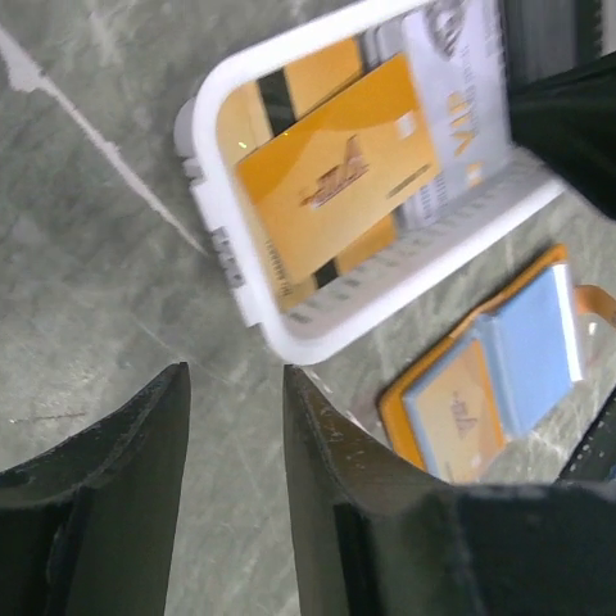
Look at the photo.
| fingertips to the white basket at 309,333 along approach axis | 4.6 centimeters |
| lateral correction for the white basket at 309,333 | Right |
